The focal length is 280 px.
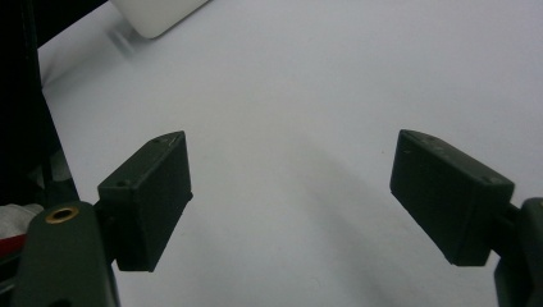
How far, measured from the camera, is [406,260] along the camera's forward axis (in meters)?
0.140

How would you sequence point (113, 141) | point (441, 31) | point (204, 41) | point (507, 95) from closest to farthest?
point (507, 95) → point (441, 31) → point (113, 141) → point (204, 41)

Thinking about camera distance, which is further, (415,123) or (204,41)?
(204,41)

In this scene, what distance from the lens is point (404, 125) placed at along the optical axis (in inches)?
7.15

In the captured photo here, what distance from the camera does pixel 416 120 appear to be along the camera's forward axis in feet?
0.592

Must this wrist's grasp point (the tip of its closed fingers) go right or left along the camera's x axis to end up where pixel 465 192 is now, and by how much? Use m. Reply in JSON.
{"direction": "right", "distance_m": 0.042}

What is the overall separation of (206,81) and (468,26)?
22.3 cm

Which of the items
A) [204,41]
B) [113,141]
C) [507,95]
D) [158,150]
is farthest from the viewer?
[204,41]

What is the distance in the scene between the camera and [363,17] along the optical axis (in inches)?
9.96

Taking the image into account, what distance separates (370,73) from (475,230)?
16.6 centimetres

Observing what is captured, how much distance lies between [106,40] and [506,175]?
1.531 feet

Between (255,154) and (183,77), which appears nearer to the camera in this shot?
(255,154)

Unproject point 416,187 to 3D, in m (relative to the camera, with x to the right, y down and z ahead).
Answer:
(0.048, 0.011, 0.092)

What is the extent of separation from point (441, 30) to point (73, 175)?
342mm

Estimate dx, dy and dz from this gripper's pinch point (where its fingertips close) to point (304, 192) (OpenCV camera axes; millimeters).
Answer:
(12, 18, 65)

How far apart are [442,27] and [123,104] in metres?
0.305

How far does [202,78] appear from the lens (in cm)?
27.6

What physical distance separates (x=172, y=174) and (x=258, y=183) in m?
0.106

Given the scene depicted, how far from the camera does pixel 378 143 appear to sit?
0.180 m

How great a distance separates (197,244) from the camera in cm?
18.0

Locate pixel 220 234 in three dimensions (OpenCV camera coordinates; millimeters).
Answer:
(-32, 53, 180)

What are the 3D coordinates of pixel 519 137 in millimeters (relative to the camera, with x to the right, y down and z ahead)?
(140, -9, 156)

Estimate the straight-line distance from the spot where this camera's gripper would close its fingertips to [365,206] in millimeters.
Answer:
71

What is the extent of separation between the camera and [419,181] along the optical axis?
0.297 feet

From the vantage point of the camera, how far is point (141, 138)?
25.5 cm

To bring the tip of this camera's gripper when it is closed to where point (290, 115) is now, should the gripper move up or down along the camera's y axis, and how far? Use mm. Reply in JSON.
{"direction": "up", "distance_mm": 36}

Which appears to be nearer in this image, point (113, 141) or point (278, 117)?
point (278, 117)
